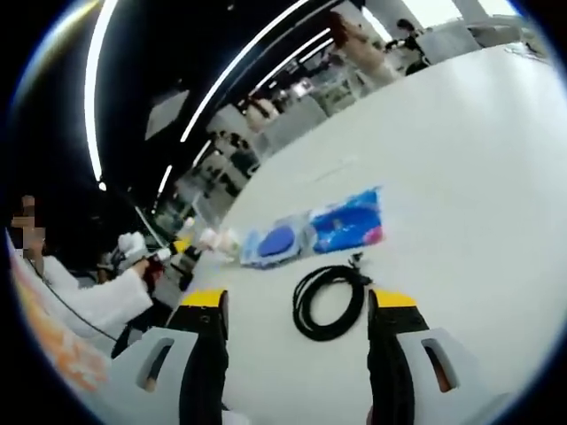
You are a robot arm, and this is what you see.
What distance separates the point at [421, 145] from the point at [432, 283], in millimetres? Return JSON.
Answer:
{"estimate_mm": 276}
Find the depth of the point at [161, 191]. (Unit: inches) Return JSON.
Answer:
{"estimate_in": 168.9}
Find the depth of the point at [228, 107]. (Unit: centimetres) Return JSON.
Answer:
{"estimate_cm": 421.0}
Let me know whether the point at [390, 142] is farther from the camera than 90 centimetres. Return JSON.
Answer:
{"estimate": false}
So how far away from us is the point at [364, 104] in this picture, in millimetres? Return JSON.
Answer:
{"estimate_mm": 709}
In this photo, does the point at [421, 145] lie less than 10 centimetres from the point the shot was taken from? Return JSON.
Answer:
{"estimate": false}
